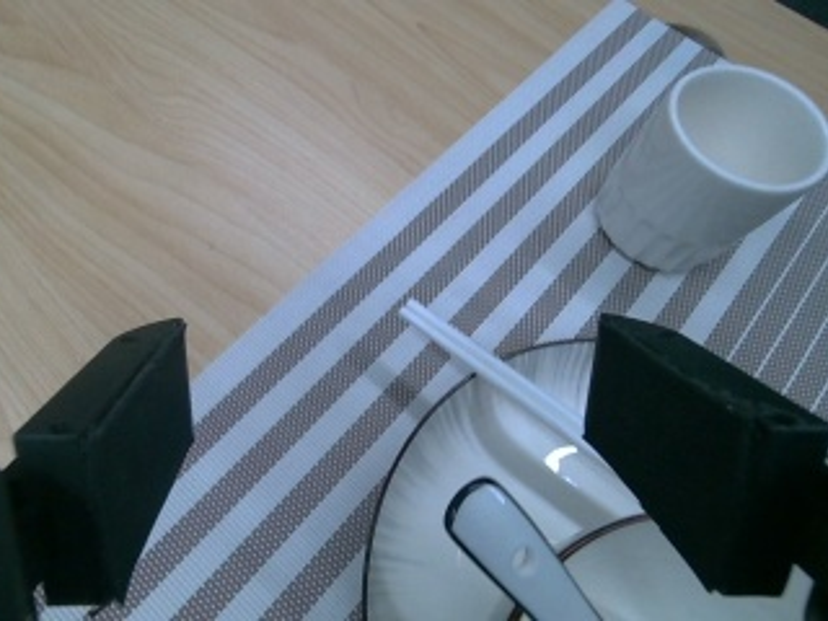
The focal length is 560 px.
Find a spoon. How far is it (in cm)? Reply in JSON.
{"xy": [511, 547], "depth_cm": 13.0}
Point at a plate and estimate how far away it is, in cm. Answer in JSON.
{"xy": [415, 516], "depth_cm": 20.3}
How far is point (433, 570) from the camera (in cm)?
20.4
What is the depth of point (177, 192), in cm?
26.7
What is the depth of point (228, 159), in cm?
27.7
